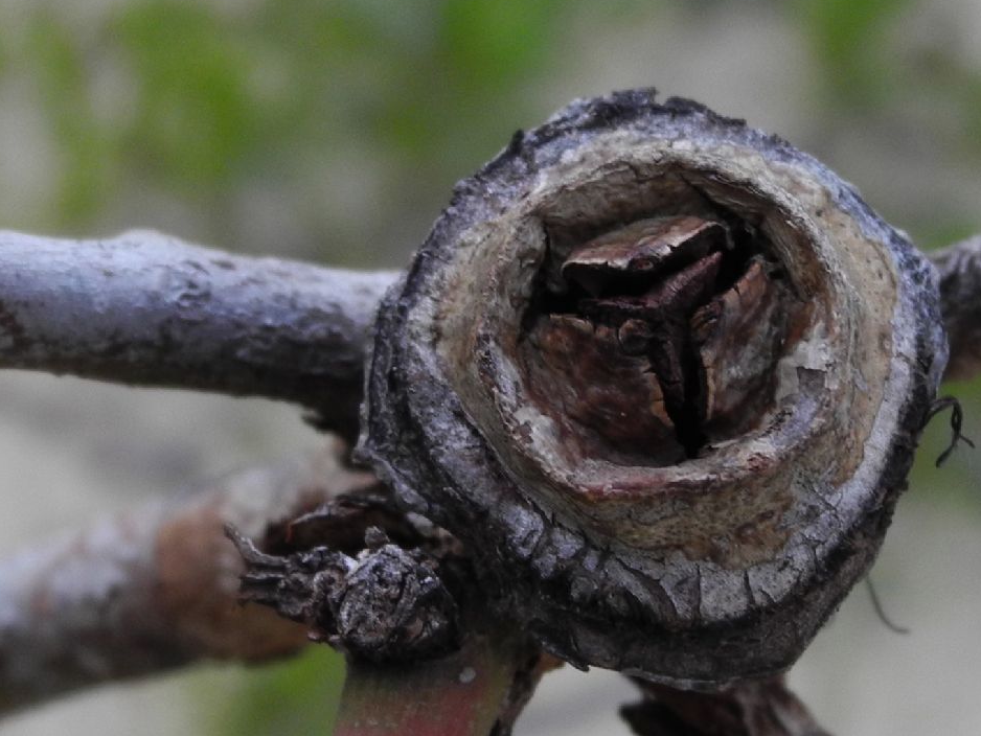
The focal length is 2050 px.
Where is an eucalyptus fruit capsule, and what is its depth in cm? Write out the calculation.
Pixel: (660, 387)
Endpoints: (569, 106), (745, 679)
Size in pixels = √((745 − 569)² + (679 − 106)²) = 599 px
True size ≈ 1.4 cm
Depth = focal length × true size ÷ size in pixels = 2050 × 1.4 ÷ 599 = 4.8 cm
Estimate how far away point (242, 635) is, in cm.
6.9
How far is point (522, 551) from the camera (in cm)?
4.8
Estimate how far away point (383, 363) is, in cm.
5.0
